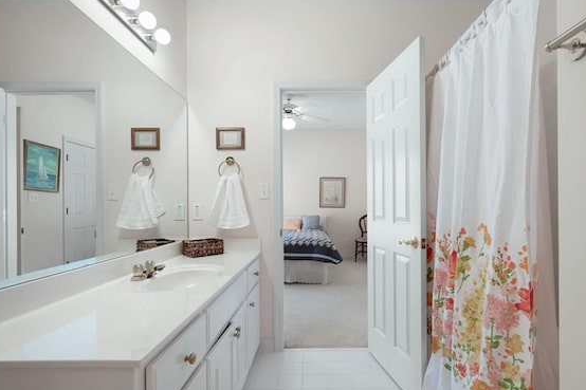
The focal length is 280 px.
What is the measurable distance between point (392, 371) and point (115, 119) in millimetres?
2156

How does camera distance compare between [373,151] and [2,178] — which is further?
[373,151]

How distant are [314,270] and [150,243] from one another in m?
2.81

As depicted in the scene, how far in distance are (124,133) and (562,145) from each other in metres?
1.89

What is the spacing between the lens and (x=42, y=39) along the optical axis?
1.10 m

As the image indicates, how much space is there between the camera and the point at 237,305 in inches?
58.5

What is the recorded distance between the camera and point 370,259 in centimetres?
210

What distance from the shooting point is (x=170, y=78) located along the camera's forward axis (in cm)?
207

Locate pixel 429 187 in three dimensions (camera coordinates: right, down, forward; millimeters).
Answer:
(820, -41, 1626)

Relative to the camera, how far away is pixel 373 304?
6.63 ft

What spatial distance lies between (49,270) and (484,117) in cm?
181

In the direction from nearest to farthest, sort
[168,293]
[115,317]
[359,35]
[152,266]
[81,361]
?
1. [81,361]
2. [115,317]
3. [168,293]
4. [152,266]
5. [359,35]

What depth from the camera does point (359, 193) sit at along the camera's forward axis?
6.25 m

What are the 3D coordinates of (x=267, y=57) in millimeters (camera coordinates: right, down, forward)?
(-192, -1069, 2253)

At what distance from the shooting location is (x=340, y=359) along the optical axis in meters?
2.05

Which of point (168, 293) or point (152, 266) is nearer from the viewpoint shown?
point (168, 293)

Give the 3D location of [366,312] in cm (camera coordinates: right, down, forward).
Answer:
(81, 129, 298)

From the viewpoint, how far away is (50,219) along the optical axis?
1.06 metres

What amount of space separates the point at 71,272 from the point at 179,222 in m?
1.02

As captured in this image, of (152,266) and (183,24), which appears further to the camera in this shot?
(183,24)

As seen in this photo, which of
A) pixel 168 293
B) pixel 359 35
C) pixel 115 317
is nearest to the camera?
pixel 115 317

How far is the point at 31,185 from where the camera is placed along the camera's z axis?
3.23ft

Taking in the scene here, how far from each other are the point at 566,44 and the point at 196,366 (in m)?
1.54
